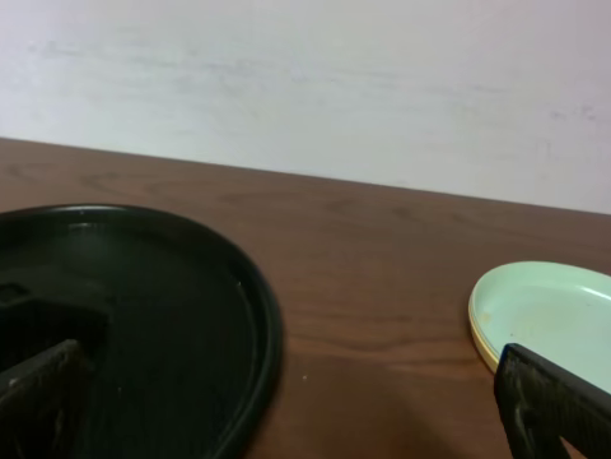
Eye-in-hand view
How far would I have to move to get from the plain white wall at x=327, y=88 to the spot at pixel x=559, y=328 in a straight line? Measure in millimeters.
378mm

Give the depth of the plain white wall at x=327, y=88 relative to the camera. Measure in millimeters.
547mm

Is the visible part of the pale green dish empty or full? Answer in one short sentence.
The part of the pale green dish in view looks empty.

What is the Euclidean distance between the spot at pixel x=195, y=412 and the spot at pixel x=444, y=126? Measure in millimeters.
469mm

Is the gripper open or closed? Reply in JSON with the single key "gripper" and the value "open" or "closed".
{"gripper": "open"}

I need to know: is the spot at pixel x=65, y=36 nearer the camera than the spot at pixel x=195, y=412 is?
no

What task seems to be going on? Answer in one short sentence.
The robot seems to be doing some tabletop task with dishes, but the exact task isn't clear from this photo.

